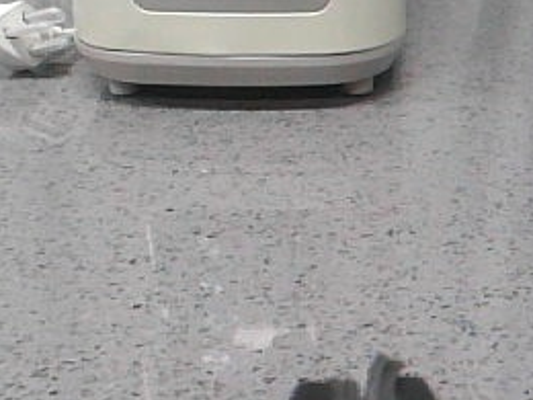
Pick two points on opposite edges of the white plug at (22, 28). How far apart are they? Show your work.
True size ~ 3.3 cm
Opposite edges: (22, 1), (22, 68)
Size in the image = 68 - 1 = 67 px
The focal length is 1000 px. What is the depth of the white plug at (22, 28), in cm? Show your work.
Depth = focal length * true size / size in the image = 1000 * 3.3 / 67 = 49.3 cm
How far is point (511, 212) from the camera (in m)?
0.354
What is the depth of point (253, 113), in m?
0.444
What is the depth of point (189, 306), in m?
0.295
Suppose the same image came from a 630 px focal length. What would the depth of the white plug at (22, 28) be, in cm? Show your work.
Depth = focal length * true size / size in the image = 630 * 3.3 / 67 = 31.0 cm
